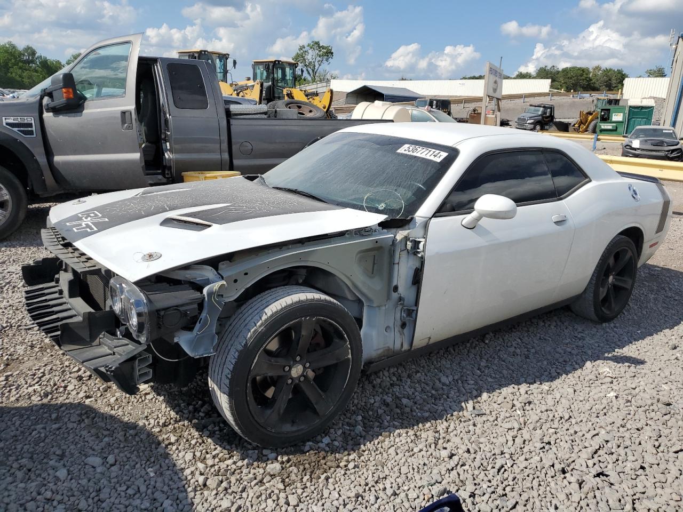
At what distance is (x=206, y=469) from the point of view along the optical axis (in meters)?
2.43

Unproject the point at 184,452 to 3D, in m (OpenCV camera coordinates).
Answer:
(-0.77, 0.96, 2.53)

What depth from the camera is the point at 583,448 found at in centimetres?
278

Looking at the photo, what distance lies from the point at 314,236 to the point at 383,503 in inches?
49.9

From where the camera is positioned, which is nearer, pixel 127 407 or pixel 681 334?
pixel 127 407

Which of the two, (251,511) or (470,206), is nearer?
(251,511)

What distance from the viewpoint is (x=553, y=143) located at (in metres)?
3.87

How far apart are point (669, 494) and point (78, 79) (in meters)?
6.72

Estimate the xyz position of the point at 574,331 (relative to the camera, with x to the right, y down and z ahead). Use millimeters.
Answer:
(1897, 615, 4230)

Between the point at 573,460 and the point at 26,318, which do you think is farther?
the point at 26,318

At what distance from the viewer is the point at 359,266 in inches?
109

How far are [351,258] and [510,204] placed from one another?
94 centimetres

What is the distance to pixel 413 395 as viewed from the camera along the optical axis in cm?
318

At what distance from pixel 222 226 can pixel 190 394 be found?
1.08m

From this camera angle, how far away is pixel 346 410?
9.76ft

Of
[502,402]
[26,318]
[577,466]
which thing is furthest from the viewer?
[26,318]

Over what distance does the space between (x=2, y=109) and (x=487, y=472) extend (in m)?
6.07

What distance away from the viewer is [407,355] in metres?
3.09

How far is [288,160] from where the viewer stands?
4.16 meters

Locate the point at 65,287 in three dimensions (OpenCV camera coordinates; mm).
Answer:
(-1527, 173, 2871)

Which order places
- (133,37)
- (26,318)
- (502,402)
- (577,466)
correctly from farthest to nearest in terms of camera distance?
(133,37), (26,318), (502,402), (577,466)

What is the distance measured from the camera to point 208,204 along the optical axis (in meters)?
3.02

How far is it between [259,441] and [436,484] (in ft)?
2.84
